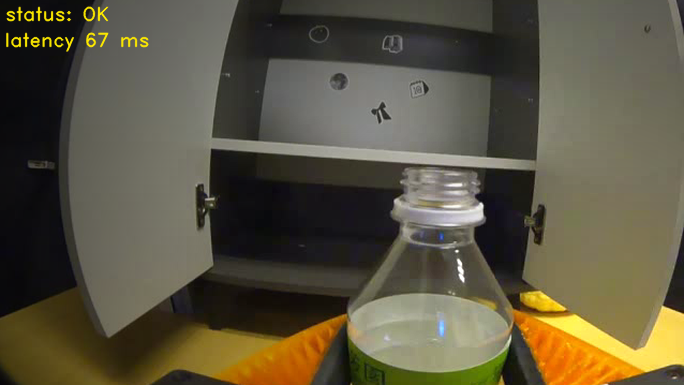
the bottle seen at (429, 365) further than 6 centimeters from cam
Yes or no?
Yes.
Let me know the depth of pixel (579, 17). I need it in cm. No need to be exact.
Roughly 29 centimeters from the viewpoint.
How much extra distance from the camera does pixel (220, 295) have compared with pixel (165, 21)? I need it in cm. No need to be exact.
29 centimeters.
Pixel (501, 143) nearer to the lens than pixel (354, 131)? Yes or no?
Yes.
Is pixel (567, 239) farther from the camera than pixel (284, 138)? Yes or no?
No.
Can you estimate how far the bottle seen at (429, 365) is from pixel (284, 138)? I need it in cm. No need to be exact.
They're about 68 centimeters apart.
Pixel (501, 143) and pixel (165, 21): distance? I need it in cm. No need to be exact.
Somewhere around 60 centimeters.
